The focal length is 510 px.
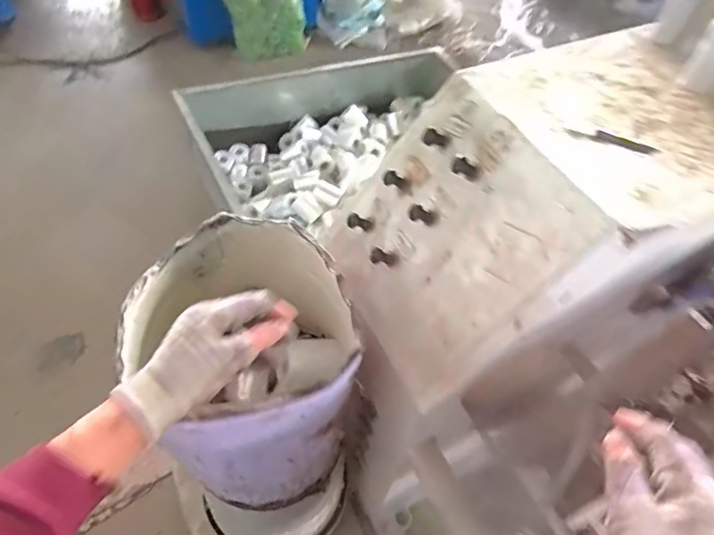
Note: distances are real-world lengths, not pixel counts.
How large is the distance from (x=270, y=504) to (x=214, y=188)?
94.2 cm

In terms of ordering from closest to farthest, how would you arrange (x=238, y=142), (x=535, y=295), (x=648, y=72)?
(x=535, y=295) < (x=648, y=72) < (x=238, y=142)

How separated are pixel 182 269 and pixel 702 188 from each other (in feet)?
2.08

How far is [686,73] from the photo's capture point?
675 mm

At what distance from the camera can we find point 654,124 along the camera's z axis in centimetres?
62.9

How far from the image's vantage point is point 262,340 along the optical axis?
42.5 cm

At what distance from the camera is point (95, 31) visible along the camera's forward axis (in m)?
2.31

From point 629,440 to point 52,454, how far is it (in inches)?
15.87

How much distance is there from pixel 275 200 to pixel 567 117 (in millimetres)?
1075

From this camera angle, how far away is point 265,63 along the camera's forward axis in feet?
7.83

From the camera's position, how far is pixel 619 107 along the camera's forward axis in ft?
2.13

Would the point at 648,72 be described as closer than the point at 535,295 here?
No

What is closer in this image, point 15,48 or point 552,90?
point 552,90

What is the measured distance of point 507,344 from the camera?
0.59 metres

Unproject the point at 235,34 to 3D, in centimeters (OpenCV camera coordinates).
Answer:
(-54.8, -104.8, 227.8)

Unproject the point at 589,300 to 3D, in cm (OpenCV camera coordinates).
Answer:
(25.7, 3.7, 56.9)

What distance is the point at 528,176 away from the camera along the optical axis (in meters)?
0.59

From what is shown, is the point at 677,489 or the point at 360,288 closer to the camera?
the point at 677,489

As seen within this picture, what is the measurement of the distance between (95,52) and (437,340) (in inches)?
95.56

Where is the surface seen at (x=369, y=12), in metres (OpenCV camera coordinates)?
(0.056, -1.221, 2.444)

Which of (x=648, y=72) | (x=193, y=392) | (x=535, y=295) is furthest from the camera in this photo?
(x=648, y=72)

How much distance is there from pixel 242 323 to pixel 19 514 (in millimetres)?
193

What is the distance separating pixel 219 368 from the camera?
39.0 centimetres
